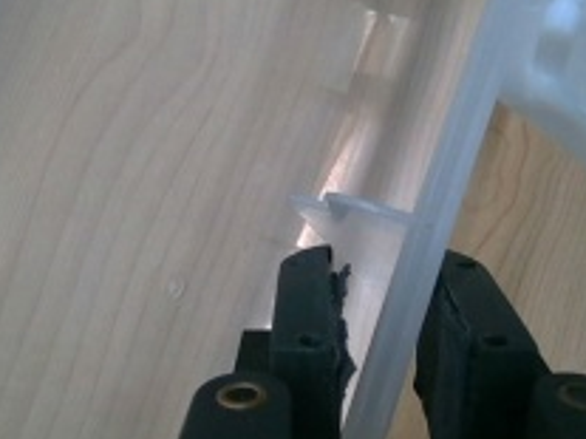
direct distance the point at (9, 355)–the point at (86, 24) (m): 0.112
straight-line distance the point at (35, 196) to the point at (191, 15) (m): 0.078
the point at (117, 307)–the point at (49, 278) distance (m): 0.026
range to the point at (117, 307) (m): 0.190
